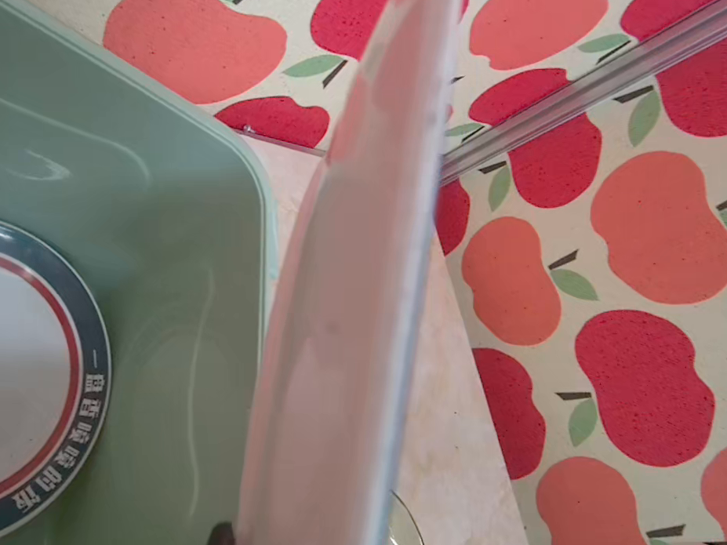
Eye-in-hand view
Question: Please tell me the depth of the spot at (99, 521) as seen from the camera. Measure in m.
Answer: Depth: 0.294 m.

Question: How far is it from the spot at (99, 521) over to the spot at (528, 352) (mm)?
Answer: About 694 mm, straight-line.

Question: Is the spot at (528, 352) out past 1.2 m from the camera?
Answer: No

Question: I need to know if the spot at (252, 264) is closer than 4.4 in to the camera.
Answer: No

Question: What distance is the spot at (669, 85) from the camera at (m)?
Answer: I'd estimate 0.768 m.

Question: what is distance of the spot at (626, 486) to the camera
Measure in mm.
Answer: Maybe 794 mm.

